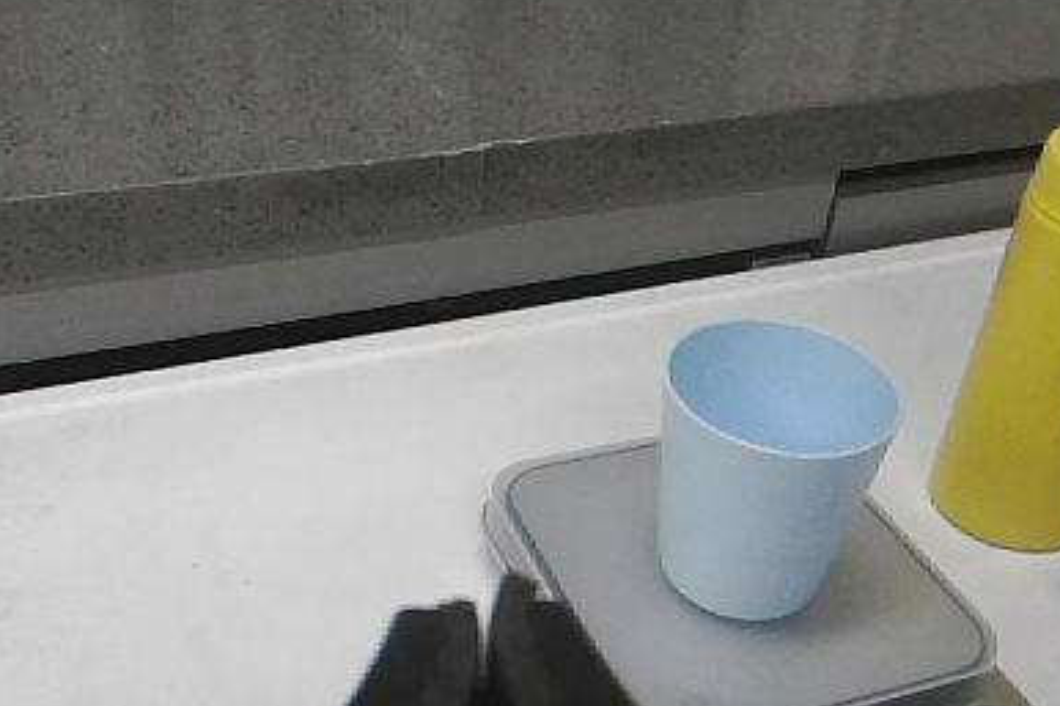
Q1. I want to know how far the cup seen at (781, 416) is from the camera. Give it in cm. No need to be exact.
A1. Maybe 46 cm.

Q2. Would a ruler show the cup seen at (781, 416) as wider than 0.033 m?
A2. yes

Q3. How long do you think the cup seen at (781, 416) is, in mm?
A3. close to 98 mm

